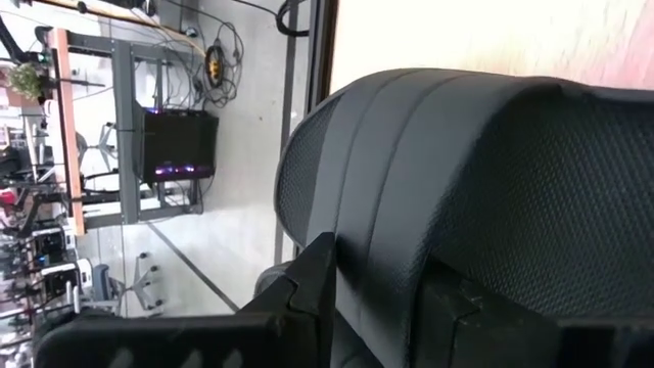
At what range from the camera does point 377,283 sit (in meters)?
0.089

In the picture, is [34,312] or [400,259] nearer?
[400,259]

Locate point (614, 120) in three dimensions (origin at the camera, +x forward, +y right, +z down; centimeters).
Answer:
(9.2, 8.0, -1.9)

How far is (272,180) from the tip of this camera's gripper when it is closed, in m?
1.915

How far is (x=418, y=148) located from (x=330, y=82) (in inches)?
12.21

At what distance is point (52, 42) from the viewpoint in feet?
6.330

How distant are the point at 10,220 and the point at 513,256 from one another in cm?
349.6

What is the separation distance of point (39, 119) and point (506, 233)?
9.941ft

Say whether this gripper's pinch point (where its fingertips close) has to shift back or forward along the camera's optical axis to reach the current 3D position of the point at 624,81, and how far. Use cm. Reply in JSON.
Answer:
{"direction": "forward", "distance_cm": 9.4}

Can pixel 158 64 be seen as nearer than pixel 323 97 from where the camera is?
No

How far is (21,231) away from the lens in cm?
239.2

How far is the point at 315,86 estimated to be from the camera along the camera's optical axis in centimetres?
38.2

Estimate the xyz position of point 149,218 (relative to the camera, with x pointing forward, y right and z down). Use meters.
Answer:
(2.553, -1.397, 0.240)

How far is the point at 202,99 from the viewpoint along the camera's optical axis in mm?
2486

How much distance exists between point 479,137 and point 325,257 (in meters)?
0.047

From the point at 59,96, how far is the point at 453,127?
2.588 meters

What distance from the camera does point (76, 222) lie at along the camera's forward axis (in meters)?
2.154

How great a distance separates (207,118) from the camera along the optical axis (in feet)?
7.747

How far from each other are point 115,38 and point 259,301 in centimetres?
265.1

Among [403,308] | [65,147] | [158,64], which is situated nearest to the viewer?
[403,308]

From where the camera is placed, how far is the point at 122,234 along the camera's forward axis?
169.96 inches

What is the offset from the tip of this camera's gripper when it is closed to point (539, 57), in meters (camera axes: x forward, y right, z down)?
(0.124, 0.139, -0.112)

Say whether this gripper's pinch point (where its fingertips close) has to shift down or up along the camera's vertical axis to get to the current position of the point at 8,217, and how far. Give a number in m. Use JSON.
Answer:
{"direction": "down", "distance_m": 0.211}

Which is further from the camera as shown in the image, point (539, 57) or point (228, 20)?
point (228, 20)

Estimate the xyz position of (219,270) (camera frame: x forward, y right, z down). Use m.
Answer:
(2.643, -0.885, 0.665)

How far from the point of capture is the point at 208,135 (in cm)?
240.4

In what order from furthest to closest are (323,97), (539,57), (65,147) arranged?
1. (65,147)
2. (323,97)
3. (539,57)
